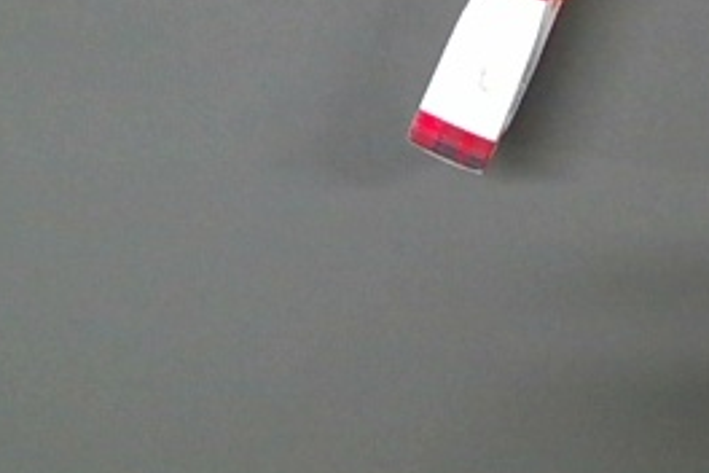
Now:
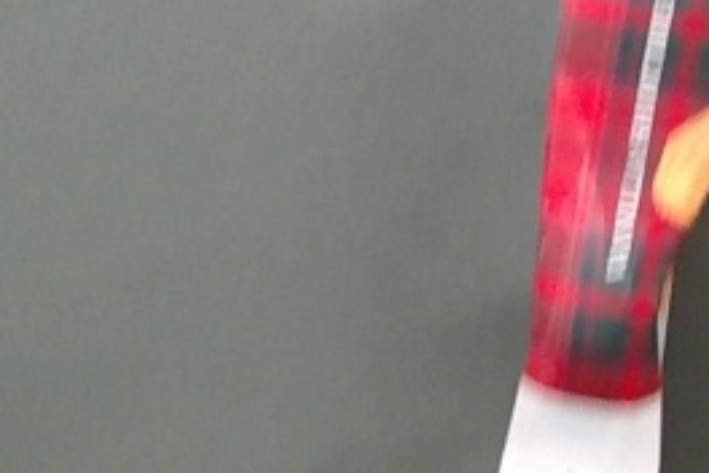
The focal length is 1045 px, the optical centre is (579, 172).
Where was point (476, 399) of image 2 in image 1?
[435, 43]
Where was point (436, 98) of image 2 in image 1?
out of view
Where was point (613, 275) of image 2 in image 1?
out of view
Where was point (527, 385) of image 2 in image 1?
out of view
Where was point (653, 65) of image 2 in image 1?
out of view
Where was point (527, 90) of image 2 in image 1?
out of view
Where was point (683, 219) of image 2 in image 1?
out of view
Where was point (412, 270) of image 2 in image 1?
out of view
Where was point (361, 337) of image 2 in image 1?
out of view
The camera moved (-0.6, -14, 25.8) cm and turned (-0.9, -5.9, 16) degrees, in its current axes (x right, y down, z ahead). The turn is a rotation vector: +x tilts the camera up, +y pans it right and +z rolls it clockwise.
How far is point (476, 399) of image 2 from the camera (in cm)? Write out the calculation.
Match in image 1: (435, 43)
Lens distortion: small
Without the rotation = (435, 43) rotated by (0.9, 5.9, -16) degrees = (510, 57)
Disparity in y = 57 - 399 = -342 px
Pixels from centre = 57 - 172 = -115 px
Depth = (focal length * move down - pixels from centre * move ahead) / disparity = (1045 * (-14) - (-115) * 25.8) / (-342) = (-14630 - (-2967)) / (-342) = -11663 / (-342) = 34.1 cm
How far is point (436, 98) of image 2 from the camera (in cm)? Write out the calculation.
Match in image 1: out of view, so can't triangulate
Depth: about 31.9 cm
